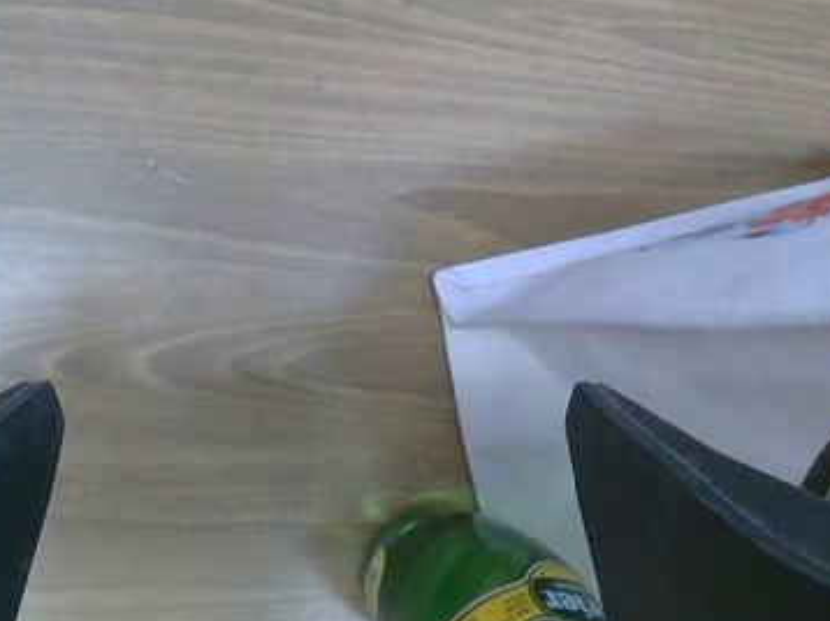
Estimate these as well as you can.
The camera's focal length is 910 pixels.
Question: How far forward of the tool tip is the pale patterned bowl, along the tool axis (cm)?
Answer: I don't see a pale patterned bowl.

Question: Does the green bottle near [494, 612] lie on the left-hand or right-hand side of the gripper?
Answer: Right

